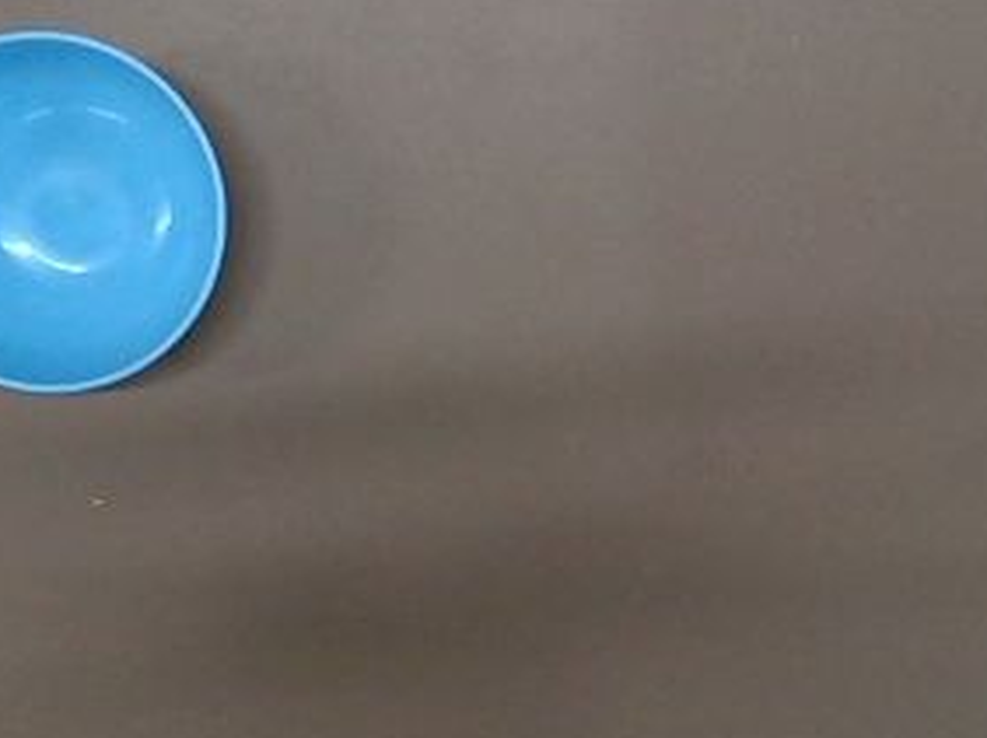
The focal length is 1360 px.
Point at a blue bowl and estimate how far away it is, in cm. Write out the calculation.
Pixel: (47, 208)
Edges: (45, 33), (45, 389)
Size in pixels = 389 − 33 = 356 px
True size ≈ 13.7 cm
Distance = focal length × true size / size in pixels = 1360 × 13.7 / 356 = 52.3 cm
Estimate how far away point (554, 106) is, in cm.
55.0
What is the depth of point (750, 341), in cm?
56.4
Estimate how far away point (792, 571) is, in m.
0.579
